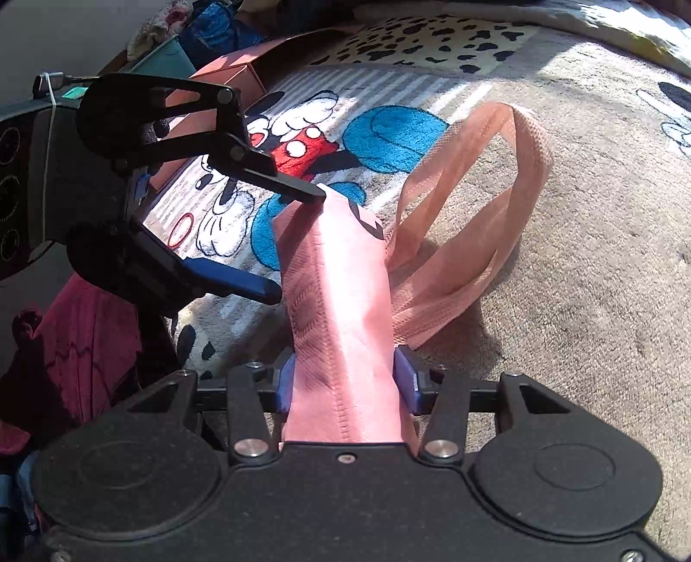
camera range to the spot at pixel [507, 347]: 13.9cm
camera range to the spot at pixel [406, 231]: 18.0cm
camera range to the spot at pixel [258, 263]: 24.1cm
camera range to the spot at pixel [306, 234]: 15.3cm
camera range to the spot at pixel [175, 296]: 18.6cm
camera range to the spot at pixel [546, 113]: 20.3cm
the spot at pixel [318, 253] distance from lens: 14.3cm
